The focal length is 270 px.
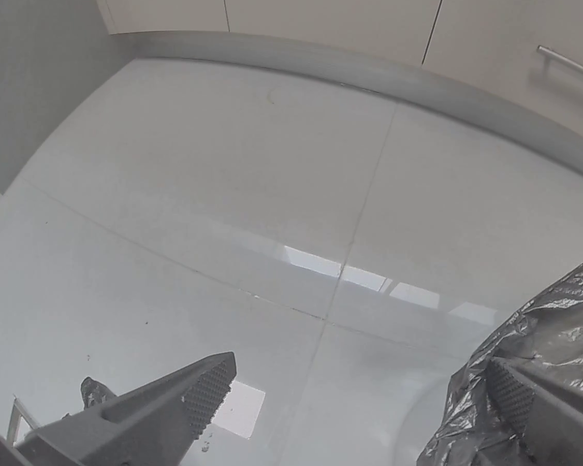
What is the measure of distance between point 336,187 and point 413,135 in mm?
196

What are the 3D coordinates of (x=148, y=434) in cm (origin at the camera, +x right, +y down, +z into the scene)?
(-3.8, 4.8, 5.5)

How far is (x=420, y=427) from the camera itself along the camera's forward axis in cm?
23.3

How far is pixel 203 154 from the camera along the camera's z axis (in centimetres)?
45.3

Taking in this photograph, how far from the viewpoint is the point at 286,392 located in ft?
0.898

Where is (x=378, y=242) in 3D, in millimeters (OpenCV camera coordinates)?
(115, 13, 346)

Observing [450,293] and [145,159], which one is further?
[145,159]

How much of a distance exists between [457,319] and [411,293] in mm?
70

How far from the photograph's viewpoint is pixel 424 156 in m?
0.413

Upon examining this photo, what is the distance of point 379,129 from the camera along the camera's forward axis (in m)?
0.451

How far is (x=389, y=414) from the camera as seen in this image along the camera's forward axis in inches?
9.70

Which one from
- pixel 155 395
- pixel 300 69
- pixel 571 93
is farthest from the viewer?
pixel 300 69

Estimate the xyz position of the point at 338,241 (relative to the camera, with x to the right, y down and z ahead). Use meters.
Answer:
(0.062, 0.011, 0.353)

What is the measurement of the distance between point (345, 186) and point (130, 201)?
34.8 cm

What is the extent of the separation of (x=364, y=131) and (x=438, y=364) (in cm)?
39.3

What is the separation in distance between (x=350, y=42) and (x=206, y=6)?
0.972 feet

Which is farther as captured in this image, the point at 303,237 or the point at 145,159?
the point at 145,159

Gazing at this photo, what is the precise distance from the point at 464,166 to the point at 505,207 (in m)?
0.103

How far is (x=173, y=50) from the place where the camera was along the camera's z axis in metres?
0.628

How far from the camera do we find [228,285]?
1.115 feet

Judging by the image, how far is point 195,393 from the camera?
76mm

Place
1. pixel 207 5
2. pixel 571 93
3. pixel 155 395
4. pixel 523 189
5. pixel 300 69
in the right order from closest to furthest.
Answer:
pixel 155 395 < pixel 571 93 < pixel 523 189 < pixel 207 5 < pixel 300 69

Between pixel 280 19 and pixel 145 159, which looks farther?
pixel 145 159
